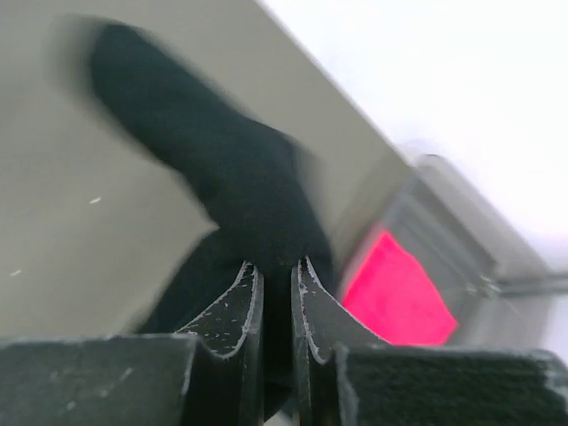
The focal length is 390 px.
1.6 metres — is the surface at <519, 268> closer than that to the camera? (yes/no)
yes

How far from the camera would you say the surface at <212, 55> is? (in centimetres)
Roughly 55.5 centimetres from the viewpoint.

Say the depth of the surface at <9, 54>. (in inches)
Approximately 17.6 inches.

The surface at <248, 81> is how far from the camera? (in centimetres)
Maybe 56.9 centimetres.

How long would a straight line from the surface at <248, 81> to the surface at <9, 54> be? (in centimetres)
Close to 29.2 centimetres.

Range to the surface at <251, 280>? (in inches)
4.5 inches, roughly.

